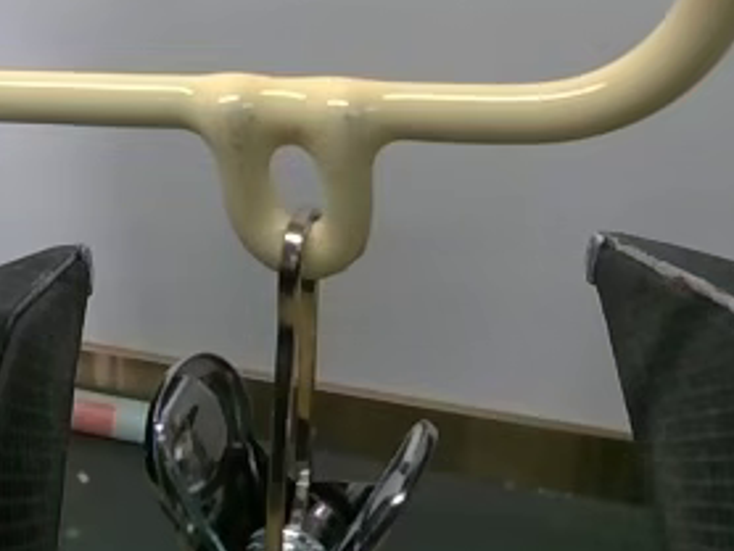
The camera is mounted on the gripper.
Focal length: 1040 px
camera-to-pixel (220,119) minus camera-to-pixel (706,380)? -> 3.2 cm
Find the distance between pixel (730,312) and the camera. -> 8.4 cm
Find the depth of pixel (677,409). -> 9.4 cm
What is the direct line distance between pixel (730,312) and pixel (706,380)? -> 0.6 cm
